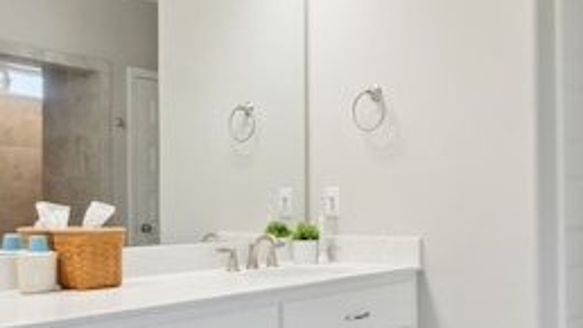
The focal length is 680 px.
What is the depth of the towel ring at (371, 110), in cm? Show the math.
Edge pixels: (369, 87), (369, 133)
Actual size ≈ 17.4 cm
Apparent size = 133 − 87 = 46 px
Depth = focal length × actual size / apparent size = 680 × 17.4 / 46 = 257.2 cm
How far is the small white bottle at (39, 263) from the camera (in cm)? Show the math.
Edge pixels: (36, 234), (36, 293)
Actual size ≈ 15.9 cm
Apparent size = 293 − 234 = 59 px
Depth = focal length × actual size / apparent size = 680 × 15.9 / 59 = 183.3 cm
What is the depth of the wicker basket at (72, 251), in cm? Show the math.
Edge pixels: (19, 234), (126, 233)
Actual size ≈ 29.4 cm
Apparent size = √((126 − 19)² + (234 − 233)²) = 107 px
Depth = focal length × actual size / apparent size = 680 × 29.4 / 107 = 186.8 cm
